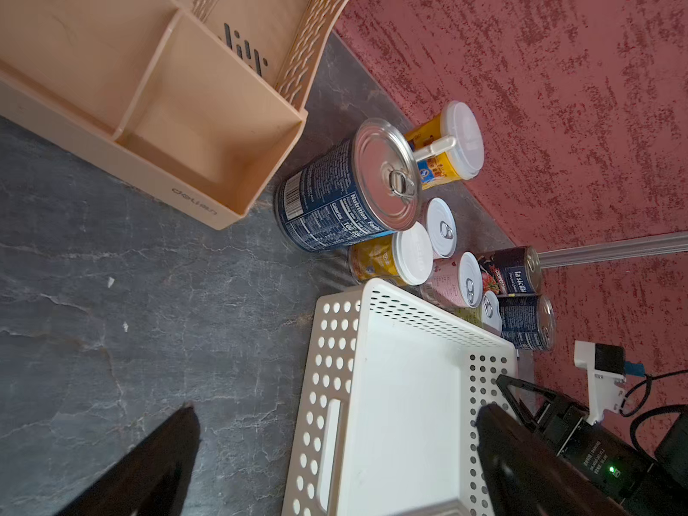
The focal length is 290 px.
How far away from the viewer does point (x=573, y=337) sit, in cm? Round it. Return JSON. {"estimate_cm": 76}
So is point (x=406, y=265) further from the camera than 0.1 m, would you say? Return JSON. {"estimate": true}
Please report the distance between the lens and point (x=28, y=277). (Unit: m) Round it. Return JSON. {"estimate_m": 0.16}
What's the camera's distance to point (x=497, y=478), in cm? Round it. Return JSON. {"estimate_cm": 8}
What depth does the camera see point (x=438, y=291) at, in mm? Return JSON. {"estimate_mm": 420}
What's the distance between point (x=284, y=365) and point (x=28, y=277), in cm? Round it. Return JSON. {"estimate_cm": 18}
